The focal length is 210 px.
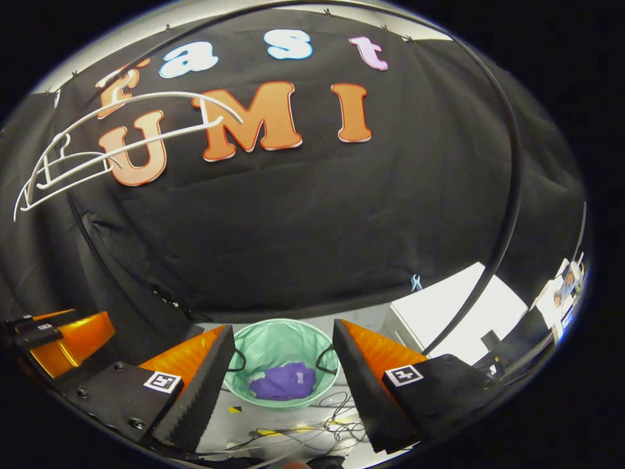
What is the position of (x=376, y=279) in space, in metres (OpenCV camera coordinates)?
(0.400, 0.306, 1.207)

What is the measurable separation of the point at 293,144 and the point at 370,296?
109.5 centimetres

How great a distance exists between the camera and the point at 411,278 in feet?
4.06

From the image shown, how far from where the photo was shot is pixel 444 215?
995 mm

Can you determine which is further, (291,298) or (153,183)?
(291,298)

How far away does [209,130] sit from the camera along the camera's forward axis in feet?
1.87

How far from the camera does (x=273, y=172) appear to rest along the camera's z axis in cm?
72.8

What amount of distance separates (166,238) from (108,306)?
445 millimetres

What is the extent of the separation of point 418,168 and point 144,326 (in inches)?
60.11

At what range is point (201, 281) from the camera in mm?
912

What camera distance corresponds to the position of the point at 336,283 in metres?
1.14

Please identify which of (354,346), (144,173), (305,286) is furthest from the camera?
(305,286)

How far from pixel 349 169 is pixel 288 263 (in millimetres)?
557

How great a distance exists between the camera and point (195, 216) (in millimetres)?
730

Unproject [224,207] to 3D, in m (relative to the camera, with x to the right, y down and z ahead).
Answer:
(-0.335, -0.121, 0.747)

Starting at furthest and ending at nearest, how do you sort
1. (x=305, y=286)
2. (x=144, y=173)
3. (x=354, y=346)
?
(x=305, y=286), (x=144, y=173), (x=354, y=346)

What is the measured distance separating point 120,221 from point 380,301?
1550mm

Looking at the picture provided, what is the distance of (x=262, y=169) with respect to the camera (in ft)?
2.33

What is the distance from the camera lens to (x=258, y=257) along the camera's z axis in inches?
35.99

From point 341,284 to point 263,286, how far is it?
441 mm

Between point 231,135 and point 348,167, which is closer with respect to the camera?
point 231,135

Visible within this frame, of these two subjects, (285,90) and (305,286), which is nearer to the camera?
(285,90)

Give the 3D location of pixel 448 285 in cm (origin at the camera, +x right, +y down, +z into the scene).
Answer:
(53.5, 21.2, 65.6)
